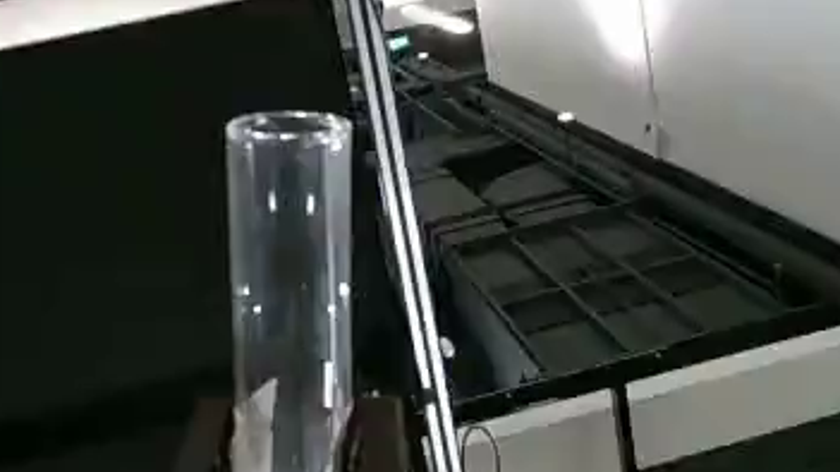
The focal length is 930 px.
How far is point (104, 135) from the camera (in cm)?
137.7
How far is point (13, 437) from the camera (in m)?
1.43
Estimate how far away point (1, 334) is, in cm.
139.9
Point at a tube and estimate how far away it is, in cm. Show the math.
Location: (290, 159)
Endpoints: (238, 408), (348, 408)
Apparent span = 348 - 238 = 110 px
Real span ≈ 1.7 cm
Depth = focal length * real span / apparent span = 930 * 1.7 / 110 = 14.4 cm
